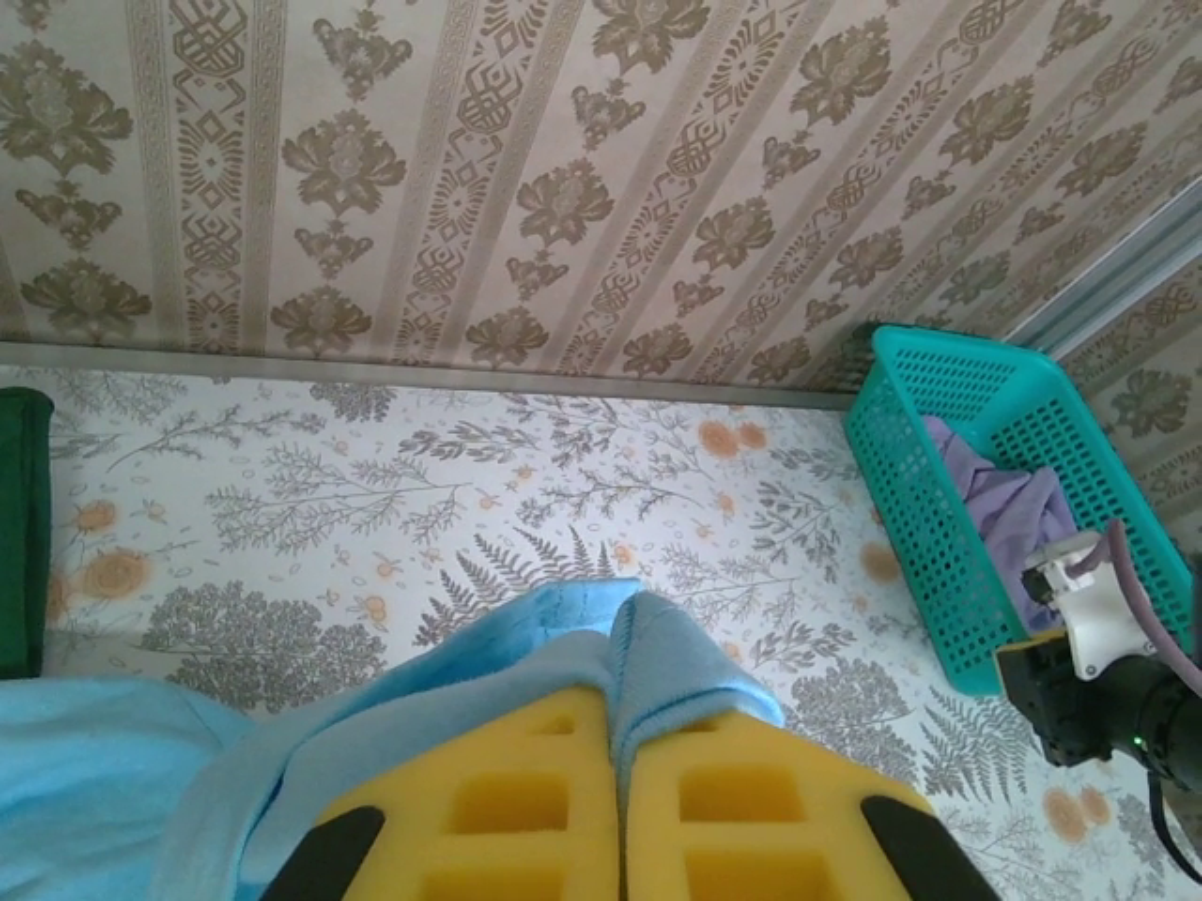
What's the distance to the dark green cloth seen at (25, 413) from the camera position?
~37.8 cm
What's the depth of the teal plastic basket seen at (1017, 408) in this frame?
~78.7 cm
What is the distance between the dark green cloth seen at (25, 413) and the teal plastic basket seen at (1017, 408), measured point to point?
~85.3 cm
